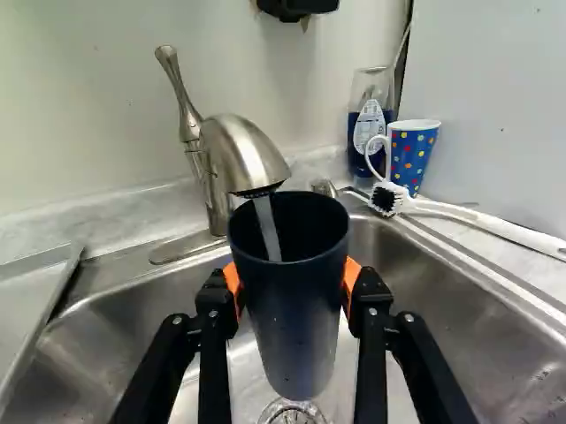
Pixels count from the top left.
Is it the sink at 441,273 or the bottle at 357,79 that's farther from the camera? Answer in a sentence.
Measured from the camera, the farther of the sink at 441,273 and the bottle at 357,79 is the bottle.
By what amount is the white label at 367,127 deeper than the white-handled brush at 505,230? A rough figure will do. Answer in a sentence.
The front-to-back separation from the white-handled brush at 505,230 back to the white label at 367,127 is 126 millimeters.
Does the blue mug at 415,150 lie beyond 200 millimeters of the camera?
yes
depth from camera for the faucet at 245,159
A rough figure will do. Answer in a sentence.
The distance between the lens and the faucet at 245,159 is 142 millimeters.
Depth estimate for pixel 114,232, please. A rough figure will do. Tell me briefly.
The camera sees pixel 114,232 at a depth of 385 millimeters.
